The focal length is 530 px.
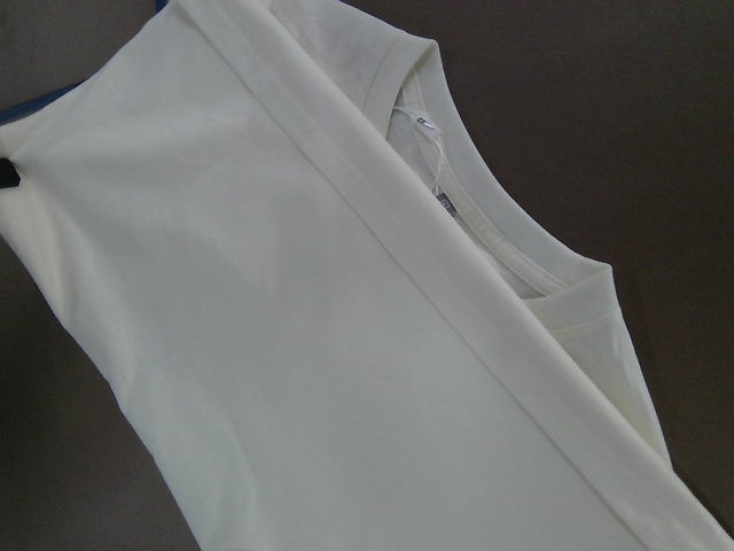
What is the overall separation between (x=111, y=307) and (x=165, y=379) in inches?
2.52

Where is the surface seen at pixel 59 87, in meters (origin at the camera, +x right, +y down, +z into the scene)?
(-0.253, -0.152, 0.432)

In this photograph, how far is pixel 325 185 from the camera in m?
0.34

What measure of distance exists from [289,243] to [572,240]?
173 millimetres

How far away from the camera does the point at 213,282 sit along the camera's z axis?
0.36 metres

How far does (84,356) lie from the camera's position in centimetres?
42.4

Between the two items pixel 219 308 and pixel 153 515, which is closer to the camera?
pixel 219 308

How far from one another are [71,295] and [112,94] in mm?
149

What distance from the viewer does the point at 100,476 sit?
41.7 cm

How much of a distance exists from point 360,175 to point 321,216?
0.04m

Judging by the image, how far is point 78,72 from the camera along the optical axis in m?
0.42

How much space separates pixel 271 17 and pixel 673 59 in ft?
0.80

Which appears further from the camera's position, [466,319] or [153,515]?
[153,515]

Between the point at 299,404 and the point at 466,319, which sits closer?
the point at 466,319

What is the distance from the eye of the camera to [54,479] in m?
0.44

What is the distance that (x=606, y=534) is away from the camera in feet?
0.92

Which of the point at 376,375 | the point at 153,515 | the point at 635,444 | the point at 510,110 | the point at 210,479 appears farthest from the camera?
the point at 153,515

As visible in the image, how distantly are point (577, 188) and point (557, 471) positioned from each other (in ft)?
0.51

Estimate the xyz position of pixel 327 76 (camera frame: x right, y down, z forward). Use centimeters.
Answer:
(-2.6, -12.5, 33.7)

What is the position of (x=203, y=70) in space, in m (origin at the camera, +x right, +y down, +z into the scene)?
(-0.116, -0.143, 0.373)

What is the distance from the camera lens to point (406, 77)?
0.32m

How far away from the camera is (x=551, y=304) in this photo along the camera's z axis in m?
0.29

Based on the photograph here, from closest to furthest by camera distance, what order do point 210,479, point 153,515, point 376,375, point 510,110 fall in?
1. point 510,110
2. point 376,375
3. point 210,479
4. point 153,515
